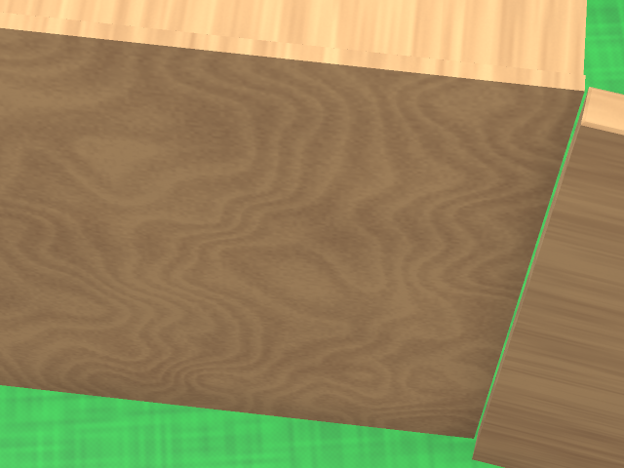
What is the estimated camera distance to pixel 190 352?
743 millimetres

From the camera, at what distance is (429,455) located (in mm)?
793

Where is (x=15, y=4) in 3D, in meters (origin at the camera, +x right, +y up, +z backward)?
(-0.091, 0.070, -0.535)

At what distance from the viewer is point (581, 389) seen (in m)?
0.691

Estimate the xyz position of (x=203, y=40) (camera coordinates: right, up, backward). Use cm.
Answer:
(-3.3, 5.9, -53.0)

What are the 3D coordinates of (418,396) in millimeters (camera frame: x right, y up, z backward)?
(46, -71, -758)

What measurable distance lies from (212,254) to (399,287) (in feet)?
0.237

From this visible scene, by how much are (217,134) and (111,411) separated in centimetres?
25.9

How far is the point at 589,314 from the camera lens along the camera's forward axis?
631mm

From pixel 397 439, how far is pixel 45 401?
16.2 cm

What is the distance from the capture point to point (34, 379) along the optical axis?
31.16 inches

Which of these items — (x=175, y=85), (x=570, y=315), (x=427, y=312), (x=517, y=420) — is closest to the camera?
(x=175, y=85)

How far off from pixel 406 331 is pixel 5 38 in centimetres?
23.1

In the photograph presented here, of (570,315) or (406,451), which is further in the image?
(406,451)

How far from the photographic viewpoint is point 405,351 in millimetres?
716

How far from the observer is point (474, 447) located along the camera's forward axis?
2.608 ft

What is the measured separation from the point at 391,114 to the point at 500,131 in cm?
3.5

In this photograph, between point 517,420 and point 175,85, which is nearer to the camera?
point 175,85

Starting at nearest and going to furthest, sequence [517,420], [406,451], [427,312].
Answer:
[427,312] → [517,420] → [406,451]

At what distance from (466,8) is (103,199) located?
0.160 meters

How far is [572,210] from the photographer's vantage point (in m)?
0.568

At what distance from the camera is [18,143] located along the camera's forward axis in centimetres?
59.5
